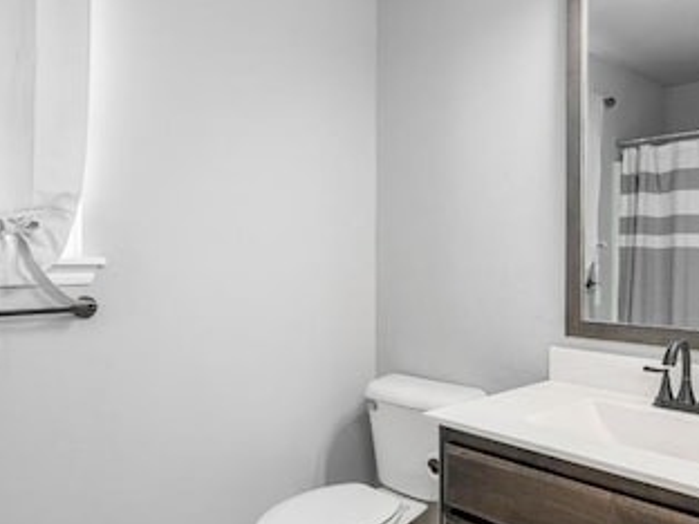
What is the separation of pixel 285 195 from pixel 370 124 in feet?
1.70

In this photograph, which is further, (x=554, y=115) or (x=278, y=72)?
(x=278, y=72)

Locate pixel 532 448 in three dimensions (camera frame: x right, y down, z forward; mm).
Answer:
(401, 404, 1240)

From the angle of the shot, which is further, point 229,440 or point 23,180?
point 229,440

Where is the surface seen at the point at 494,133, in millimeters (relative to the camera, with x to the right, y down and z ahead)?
(510, -448, 1988)

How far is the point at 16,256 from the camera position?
1.71 meters

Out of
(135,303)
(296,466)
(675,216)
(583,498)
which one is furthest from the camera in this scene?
(296,466)

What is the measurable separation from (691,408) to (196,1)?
76.3 inches

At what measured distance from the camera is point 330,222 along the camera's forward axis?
238 cm

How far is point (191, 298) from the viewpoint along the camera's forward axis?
204 cm

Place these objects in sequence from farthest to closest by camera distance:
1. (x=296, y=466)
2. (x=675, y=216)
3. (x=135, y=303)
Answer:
1. (x=296, y=466)
2. (x=135, y=303)
3. (x=675, y=216)

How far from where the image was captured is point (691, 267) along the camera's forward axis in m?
1.50

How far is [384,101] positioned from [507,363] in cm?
119

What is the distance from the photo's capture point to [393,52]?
2.40 m

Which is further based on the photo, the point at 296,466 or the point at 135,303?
the point at 296,466

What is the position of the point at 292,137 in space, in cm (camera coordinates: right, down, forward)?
(-20, -47, 226)

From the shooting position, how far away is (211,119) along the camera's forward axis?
2.08 meters

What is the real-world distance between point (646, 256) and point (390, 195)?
110 centimetres

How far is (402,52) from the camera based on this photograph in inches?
92.8

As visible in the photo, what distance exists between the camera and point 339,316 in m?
2.41

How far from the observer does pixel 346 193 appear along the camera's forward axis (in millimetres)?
2418

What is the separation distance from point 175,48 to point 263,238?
0.69 meters

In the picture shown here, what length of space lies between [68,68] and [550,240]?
4.89 ft
